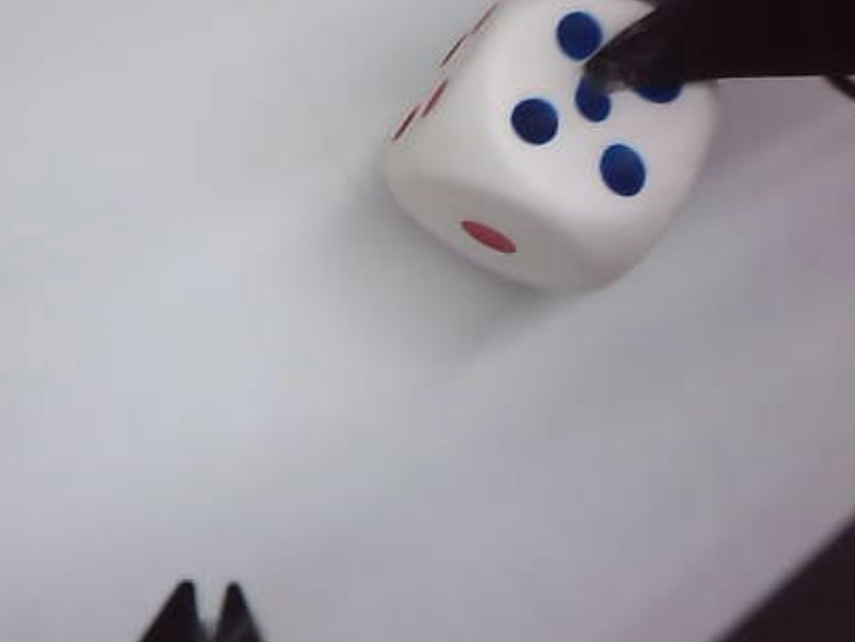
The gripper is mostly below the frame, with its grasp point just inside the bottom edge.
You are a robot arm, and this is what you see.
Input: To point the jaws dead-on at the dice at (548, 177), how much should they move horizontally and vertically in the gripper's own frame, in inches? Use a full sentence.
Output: The sideways and vertical offset from the gripper's axis to the dice at (548, 177) is 3.3 in right and 1.8 in down.
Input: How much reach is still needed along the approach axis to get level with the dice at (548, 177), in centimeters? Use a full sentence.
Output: Along the gripper's pointing direction, the dice at (548, 177) lies ahead of the fingertips by 19.9 cm.
